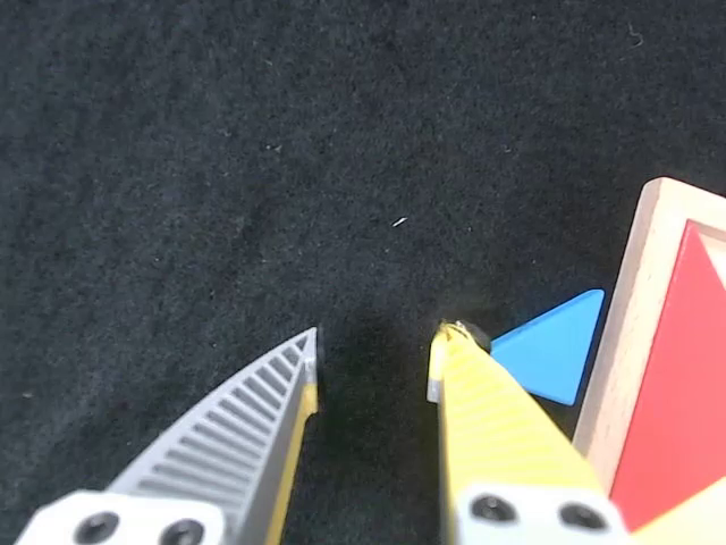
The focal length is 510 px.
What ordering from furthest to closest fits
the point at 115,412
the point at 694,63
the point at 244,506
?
the point at 694,63 > the point at 115,412 > the point at 244,506

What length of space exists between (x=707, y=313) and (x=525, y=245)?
5.4 centimetres

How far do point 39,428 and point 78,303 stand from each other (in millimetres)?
34

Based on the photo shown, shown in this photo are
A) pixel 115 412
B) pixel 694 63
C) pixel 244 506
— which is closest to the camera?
pixel 244 506

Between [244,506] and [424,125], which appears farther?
[424,125]

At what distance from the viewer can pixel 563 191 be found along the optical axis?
15.1 centimetres

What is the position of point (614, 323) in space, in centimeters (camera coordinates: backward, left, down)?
(-14.6, -7.4, 1.6)

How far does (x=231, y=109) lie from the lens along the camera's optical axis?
144 mm

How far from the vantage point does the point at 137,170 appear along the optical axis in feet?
0.461

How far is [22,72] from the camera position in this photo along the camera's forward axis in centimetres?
13.9

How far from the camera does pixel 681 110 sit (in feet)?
0.513

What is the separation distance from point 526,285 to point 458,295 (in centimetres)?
2.0

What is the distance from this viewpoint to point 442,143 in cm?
14.9

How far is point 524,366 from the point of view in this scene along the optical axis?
142 millimetres

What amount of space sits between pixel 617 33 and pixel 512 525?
0.484 feet

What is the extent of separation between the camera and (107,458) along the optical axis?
136mm

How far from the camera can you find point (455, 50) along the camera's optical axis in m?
0.151

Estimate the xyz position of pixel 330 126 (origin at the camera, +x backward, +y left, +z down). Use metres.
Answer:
(-0.146, 0.006, -0.039)

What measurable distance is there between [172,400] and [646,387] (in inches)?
5.10

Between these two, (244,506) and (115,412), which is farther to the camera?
(115,412)

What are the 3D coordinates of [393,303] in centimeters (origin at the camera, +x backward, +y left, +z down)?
(-14.5, -1.2, 1.1)

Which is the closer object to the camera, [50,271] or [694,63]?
[50,271]

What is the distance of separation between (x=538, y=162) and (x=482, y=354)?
2.59 inches
